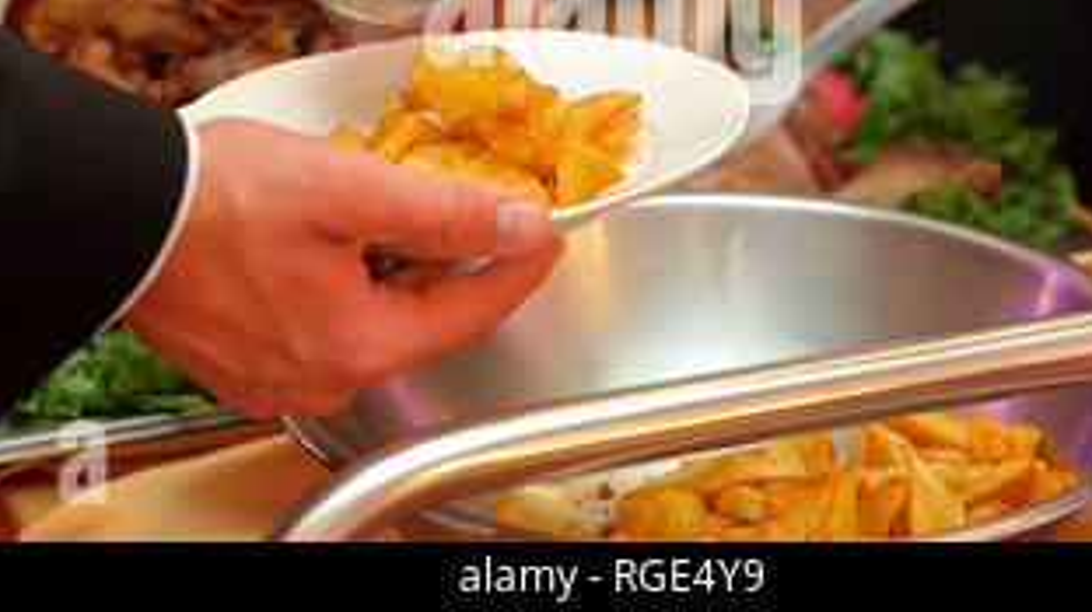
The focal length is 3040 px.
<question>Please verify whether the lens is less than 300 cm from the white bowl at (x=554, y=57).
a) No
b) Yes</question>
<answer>b)</answer>
